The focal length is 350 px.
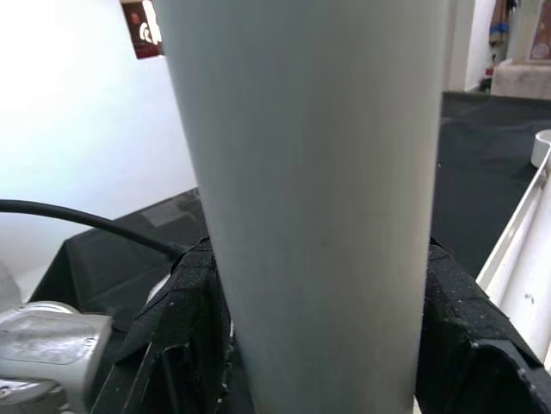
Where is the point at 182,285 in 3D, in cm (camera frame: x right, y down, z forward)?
(-1.9, 1.7, 7.0)

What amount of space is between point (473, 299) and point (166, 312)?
0.057 m

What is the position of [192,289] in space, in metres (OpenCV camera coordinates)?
(-0.017, 0.018, 0.069)

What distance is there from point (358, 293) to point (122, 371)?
42 mm

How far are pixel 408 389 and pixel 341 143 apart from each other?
5.1 cm

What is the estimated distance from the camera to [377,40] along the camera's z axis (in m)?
0.043

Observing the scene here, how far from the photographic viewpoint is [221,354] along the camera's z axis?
0.076 metres

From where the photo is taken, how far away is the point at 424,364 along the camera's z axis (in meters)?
0.067

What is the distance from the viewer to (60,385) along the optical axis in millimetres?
164

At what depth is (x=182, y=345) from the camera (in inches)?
2.37

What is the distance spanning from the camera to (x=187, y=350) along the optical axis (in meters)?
0.061

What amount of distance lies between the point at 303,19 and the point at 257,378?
0.062 metres

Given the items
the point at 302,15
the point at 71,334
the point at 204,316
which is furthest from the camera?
the point at 71,334

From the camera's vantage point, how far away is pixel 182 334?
0.062 meters

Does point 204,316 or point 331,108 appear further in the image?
point 204,316

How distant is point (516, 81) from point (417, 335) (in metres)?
1.105

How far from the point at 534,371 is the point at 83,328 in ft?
0.631

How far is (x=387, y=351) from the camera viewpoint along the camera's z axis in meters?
0.059

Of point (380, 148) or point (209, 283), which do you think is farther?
point (209, 283)

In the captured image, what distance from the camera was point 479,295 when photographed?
6.5 cm

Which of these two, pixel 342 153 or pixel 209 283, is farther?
pixel 209 283

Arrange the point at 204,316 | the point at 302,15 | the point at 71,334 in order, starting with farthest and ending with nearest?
the point at 71,334, the point at 204,316, the point at 302,15

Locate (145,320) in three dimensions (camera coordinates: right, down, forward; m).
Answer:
(-0.024, 0.022, 0.064)
